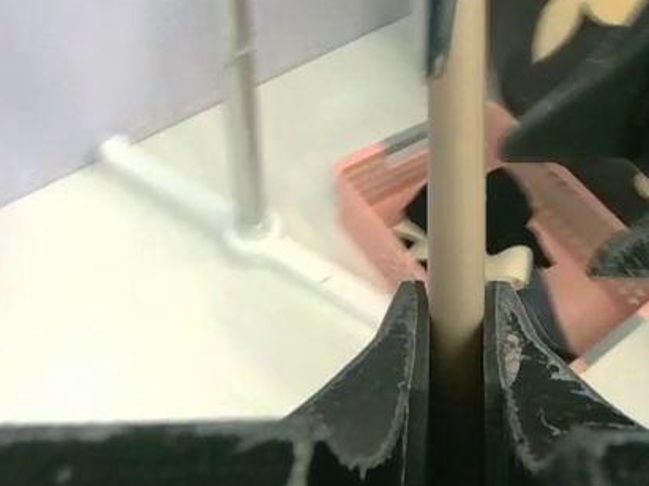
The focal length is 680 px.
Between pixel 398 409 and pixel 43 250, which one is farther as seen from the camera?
pixel 43 250

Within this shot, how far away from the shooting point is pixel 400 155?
70.2 cm

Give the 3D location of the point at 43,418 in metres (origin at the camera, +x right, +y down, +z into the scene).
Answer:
(-0.216, 0.138, 0.604)

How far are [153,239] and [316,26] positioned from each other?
0.330 metres

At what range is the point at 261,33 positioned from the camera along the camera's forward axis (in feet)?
2.593

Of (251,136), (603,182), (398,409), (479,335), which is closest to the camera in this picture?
(398,409)

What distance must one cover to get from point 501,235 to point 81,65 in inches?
16.34

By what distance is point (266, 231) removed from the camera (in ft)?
2.235

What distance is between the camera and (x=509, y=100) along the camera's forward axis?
759 mm

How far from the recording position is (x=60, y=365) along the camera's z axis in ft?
2.068

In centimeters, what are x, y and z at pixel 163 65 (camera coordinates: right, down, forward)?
(-15.9, -18.2, 73.5)

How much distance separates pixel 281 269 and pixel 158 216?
0.453 feet

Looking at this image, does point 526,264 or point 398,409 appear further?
point 526,264

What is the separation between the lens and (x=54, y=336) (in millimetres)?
646

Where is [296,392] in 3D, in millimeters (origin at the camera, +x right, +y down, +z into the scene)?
(-21, 129, 619)

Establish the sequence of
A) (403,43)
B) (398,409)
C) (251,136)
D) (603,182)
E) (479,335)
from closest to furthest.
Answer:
1. (398,409)
2. (479,335)
3. (251,136)
4. (603,182)
5. (403,43)

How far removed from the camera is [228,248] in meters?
0.702

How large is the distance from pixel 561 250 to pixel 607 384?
0.513 ft

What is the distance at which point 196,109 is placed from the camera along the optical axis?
80.4cm

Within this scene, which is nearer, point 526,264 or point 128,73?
point 526,264

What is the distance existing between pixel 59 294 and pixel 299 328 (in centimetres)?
21.2

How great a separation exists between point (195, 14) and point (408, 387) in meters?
0.687

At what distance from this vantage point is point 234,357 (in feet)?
2.089
